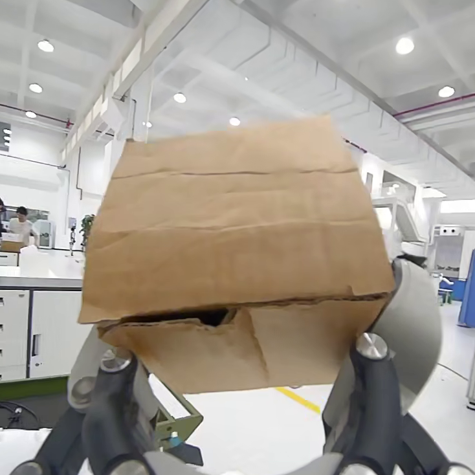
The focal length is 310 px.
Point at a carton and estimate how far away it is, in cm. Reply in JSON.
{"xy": [237, 221], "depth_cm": 8.7}
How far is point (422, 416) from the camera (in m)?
2.510
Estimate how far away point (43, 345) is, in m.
1.802
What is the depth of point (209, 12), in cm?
332.9
